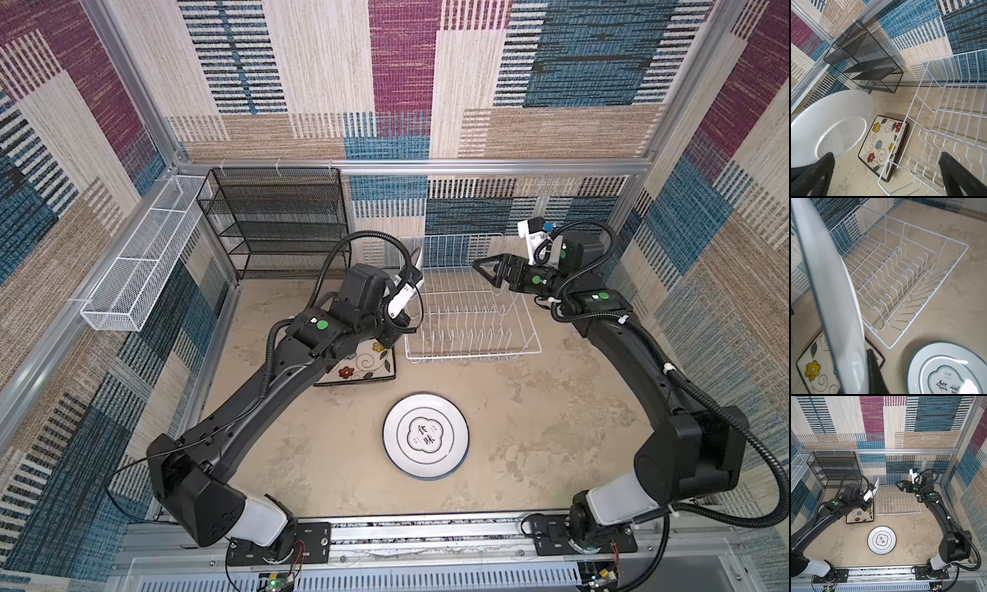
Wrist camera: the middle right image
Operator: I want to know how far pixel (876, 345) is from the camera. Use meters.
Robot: 0.361 m
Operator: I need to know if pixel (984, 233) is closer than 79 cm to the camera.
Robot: yep
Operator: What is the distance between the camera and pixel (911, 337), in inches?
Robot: 14.7 in
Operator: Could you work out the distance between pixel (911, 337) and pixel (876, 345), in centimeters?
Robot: 11.2 cm
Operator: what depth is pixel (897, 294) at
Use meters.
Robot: 0.426 m
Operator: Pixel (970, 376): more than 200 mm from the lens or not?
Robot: yep
